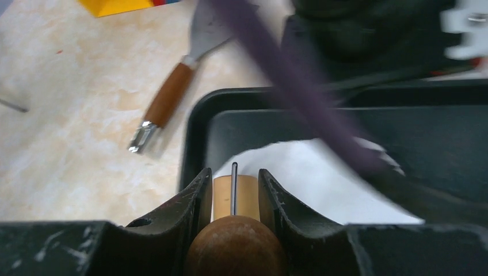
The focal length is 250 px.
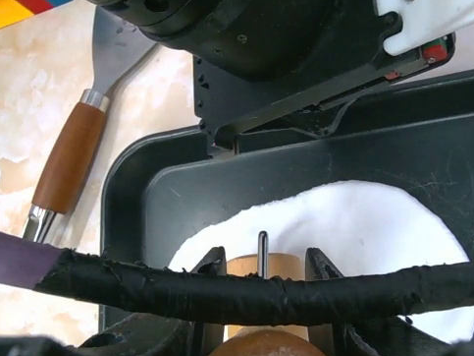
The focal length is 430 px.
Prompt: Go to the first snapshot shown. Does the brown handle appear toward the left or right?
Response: left

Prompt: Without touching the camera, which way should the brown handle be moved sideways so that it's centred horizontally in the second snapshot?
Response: right

